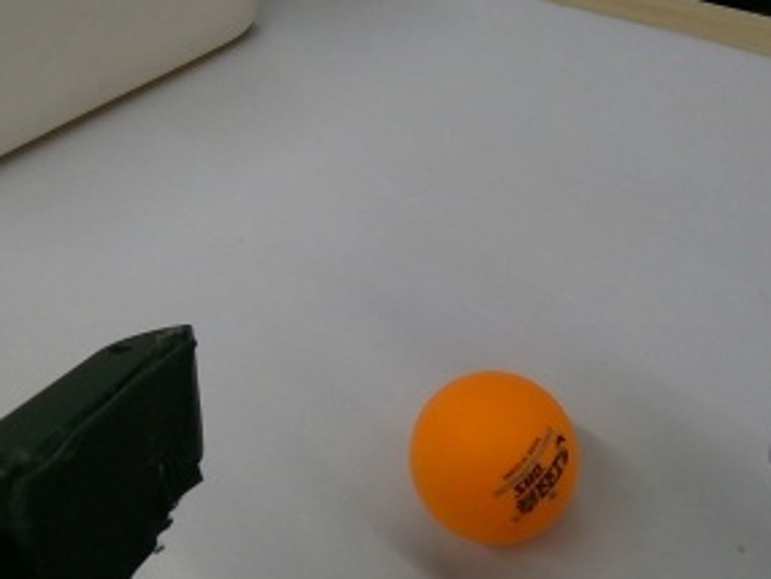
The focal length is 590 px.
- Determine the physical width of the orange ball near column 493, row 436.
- 3.7 cm
